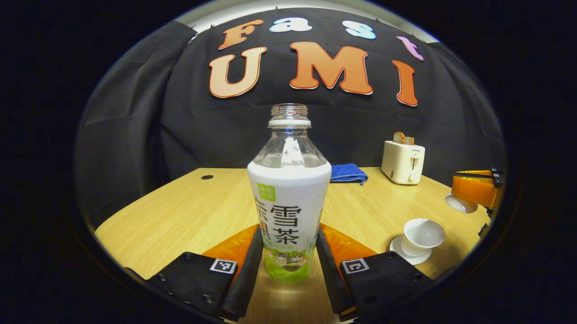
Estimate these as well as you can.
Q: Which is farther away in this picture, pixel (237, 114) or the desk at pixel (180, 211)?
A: Pixel (237, 114).
